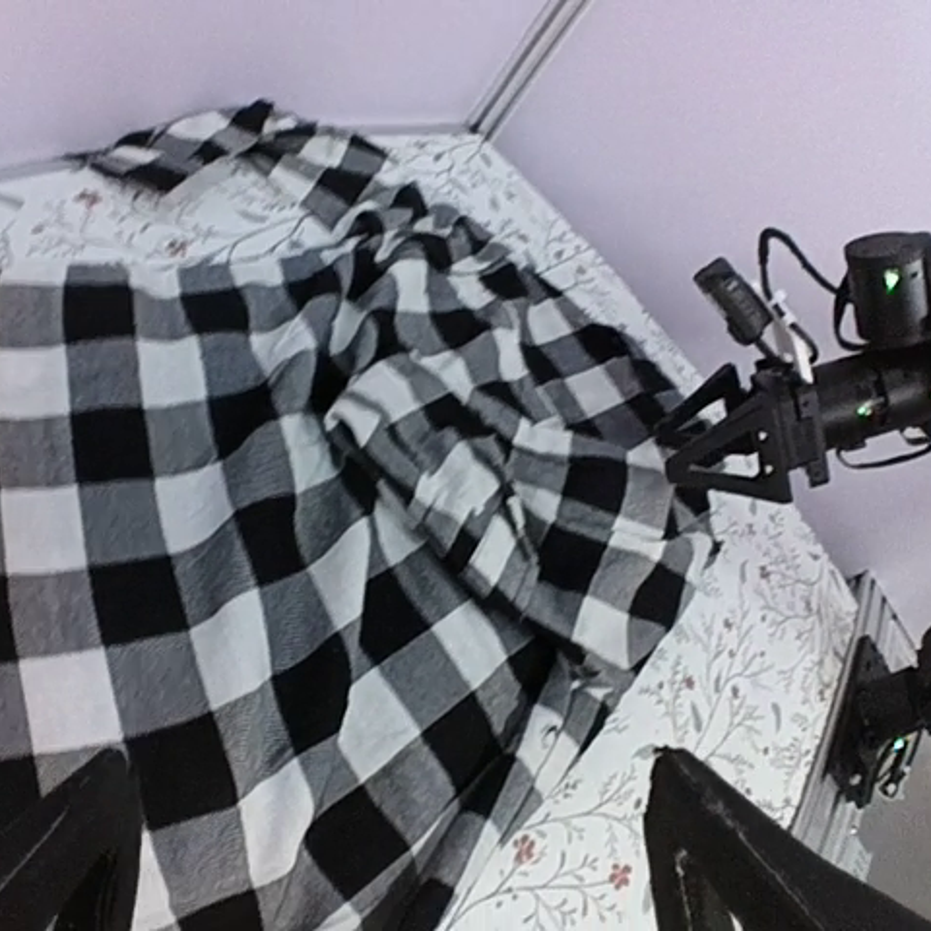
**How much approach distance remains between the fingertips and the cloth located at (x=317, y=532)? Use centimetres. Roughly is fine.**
That'd be 22 centimetres.

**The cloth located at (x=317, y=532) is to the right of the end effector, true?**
no

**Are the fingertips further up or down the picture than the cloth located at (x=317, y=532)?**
In the picture, the fingertips appear further down.

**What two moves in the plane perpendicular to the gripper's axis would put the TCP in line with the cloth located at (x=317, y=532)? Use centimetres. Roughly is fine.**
It's 4 centimetres left and 9 centimetres down.

